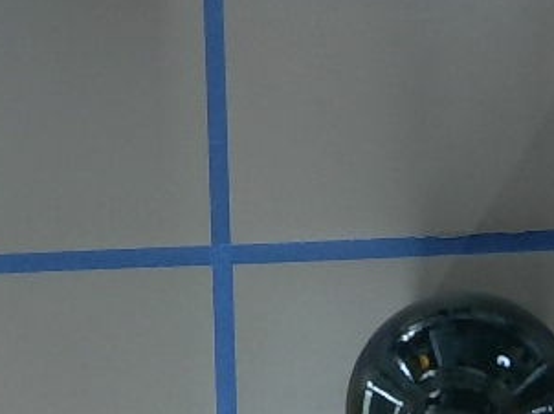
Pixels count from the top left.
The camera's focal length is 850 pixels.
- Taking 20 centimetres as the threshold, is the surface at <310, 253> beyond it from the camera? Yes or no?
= Yes
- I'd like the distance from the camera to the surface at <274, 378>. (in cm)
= 41.8
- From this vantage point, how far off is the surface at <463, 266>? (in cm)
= 40.0
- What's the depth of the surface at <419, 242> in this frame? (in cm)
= 40.6
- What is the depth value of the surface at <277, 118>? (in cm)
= 42.8
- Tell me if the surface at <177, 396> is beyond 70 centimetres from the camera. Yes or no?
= No
